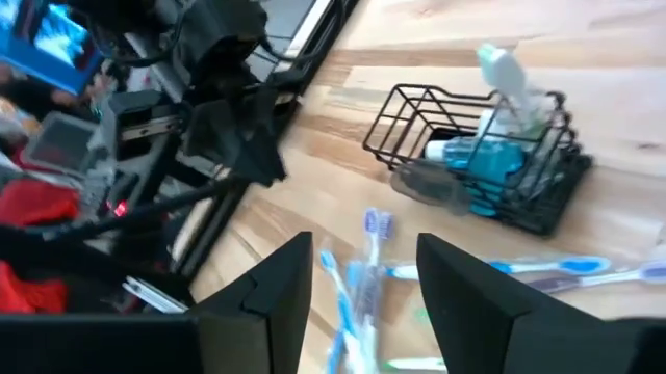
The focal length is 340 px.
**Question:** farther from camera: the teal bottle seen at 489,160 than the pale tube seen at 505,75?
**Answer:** yes

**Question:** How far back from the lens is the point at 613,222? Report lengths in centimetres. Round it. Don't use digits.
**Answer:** twenty-five centimetres

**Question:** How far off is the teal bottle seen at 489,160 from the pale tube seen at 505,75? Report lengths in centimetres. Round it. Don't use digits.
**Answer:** fourteen centimetres

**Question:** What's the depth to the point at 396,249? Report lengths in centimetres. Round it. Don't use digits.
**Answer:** thirty-seven centimetres

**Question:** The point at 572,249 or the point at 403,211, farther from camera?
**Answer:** the point at 403,211

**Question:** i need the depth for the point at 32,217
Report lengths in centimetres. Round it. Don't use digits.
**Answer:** one hundred twenty-five centimetres

